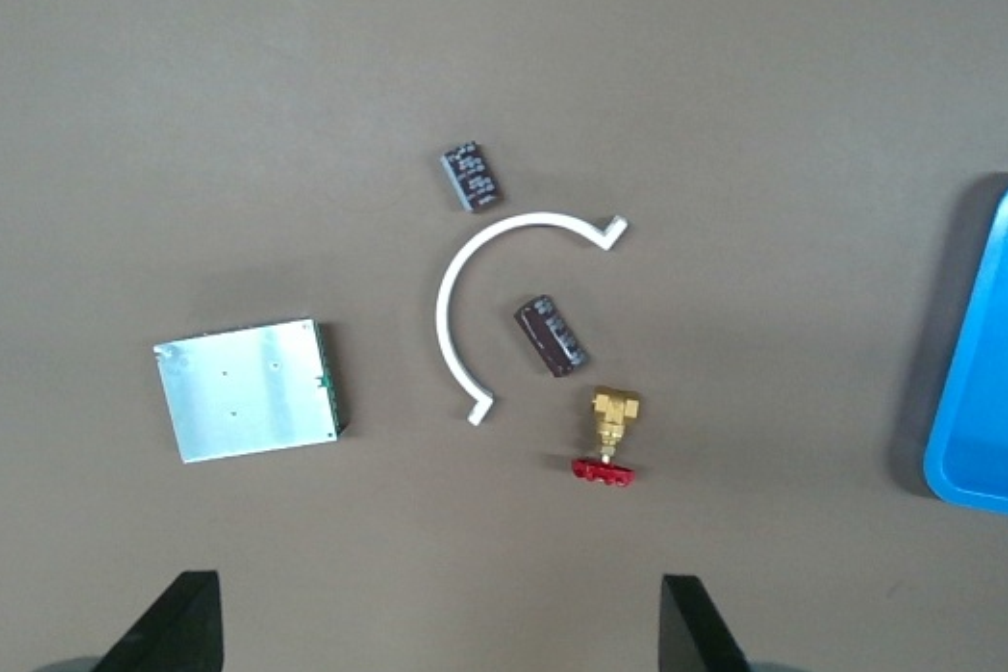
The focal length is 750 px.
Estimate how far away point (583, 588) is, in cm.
64.1
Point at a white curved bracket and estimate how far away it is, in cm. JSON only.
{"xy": [603, 237], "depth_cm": 56.9}
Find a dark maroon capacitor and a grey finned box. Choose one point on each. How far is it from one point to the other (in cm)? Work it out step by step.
Dark maroon capacitor: at (539, 316), depth ≈ 57.7 cm
Grey finned box: at (247, 391), depth ≈ 58.7 cm
Offset across the image ≈ 23.7 cm
Depth offset = 58.7 − 57.7 = 1.0 cm
Distance = √(offset across the image² + depth offset²) = √(23.7² + 1.0²) = 23.7 cm
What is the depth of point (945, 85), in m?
0.564
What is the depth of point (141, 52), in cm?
58.2
